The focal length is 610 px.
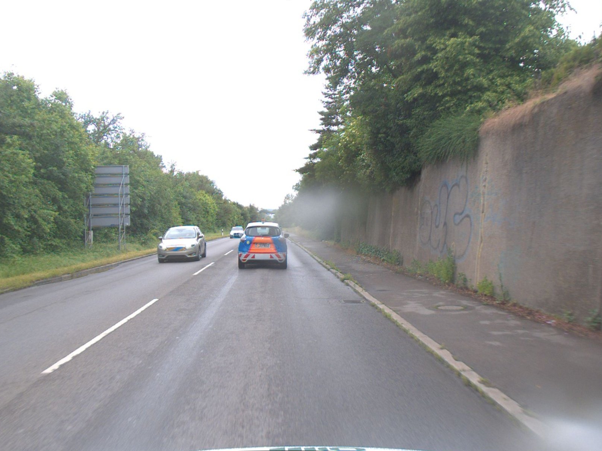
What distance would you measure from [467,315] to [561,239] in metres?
1.82

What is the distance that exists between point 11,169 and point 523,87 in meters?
19.2

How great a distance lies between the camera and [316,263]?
24053 millimetres

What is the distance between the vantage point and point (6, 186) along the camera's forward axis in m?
22.4

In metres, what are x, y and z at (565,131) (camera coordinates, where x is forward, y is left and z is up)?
(9.17, -3.96, 1.34)

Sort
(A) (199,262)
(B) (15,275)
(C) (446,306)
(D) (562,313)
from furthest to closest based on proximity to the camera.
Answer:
(A) (199,262), (B) (15,275), (C) (446,306), (D) (562,313)

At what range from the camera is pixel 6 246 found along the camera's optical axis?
24006mm

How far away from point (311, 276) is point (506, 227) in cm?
751

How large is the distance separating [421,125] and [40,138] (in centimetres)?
2208

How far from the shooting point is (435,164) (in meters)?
15.8

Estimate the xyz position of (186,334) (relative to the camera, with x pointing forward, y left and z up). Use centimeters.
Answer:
(840, 160, -145)

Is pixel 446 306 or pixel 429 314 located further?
pixel 446 306

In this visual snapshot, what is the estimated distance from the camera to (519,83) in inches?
560

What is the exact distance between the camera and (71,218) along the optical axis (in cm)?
2970

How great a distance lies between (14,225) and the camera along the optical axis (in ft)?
77.0

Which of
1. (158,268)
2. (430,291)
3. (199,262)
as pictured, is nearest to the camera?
(430,291)

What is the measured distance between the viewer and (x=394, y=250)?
20232 millimetres

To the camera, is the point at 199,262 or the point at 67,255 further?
the point at 67,255

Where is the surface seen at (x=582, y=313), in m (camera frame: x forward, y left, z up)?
(8.33, -3.81, -1.13)

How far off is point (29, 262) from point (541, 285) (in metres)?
18.7

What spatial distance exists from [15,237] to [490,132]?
19.4 m

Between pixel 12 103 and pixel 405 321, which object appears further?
pixel 12 103

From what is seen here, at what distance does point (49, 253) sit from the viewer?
27.4 m
